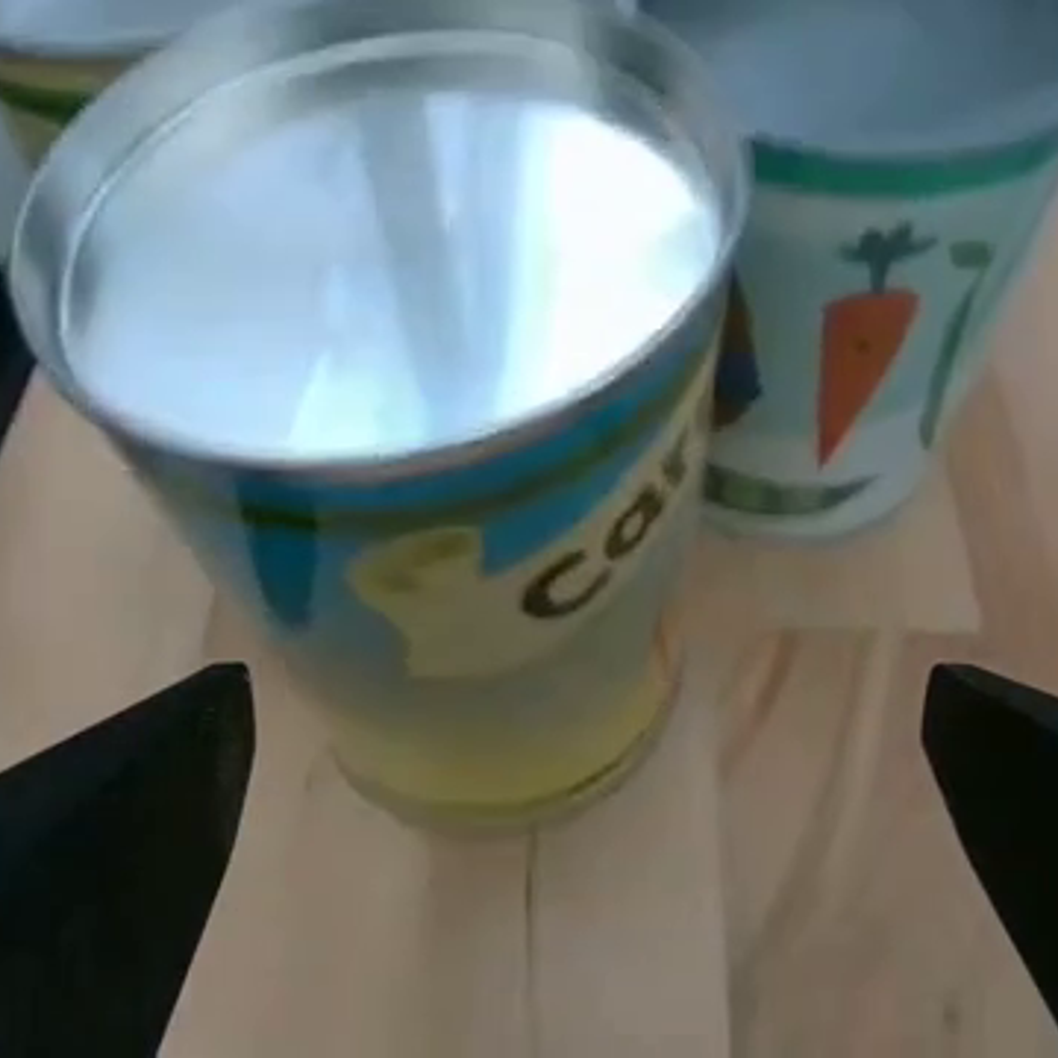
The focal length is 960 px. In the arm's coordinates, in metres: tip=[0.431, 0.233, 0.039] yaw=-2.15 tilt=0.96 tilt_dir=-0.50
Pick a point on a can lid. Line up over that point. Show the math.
Can lid: at (389, 251)
Where the gripper would land: (605, 695)
Offset right in the picture ≈ -0.018 m
Offset up in the picture ≈ 0.027 m
Picture right, in the arm's axes = (cos(yaw), sin(yaw)) = (cos(-2.15), sin(-2.15)) = (-0.547, -0.837)
Picture up, in the arm's axes = (-sin(yaw), cos(yaw)) = (0.837, -0.547)
Move = offset right × picture right + offset up × picture up = -0.018 × (-0.547, -0.837) + 0.027 × (0.837, -0.547) = (0.032, 0.000) m
Goal = tip + move = (0.431, 0.233) + (0.032, 0.000) = (0.463, 0.233) m
Length of the move = √(0.032² + 0.000²) = 0.032 m
Lined up already (within 0.02 m)? 0.032 ≥ 0.02, so no
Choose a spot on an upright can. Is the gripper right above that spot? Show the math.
Upright can: at (389, 383)
Where the gripper would land: (605, 695)
Offset right in the picture ≈ -0.017 m
Offset up in the picture ≈ 0.011 m
Picture right, in the arm's axes = (cos(yaw), sin(yaw)) = (cos(-2.15), sin(-2.15)) = (-0.547, -0.837)
Picture up, in the arm's axes = (-sin(yaw), cos(yaw)) = (0.837, -0.547)
Move = offset right × picture right + offset up × picture up = -0.017 × (-0.547, -0.837) + 0.011 × (0.837, -0.547) = (0.019, 0.008) m
Goal = tip + move = (0.431, 0.233) + (0.019, 0.008) = (0.450, 0.241) m
Length of the move = √(0.019² + 0.008²) = 0.021 m
Lined up (within 0.02 m)? 0.021 ≥ 0.02, so no
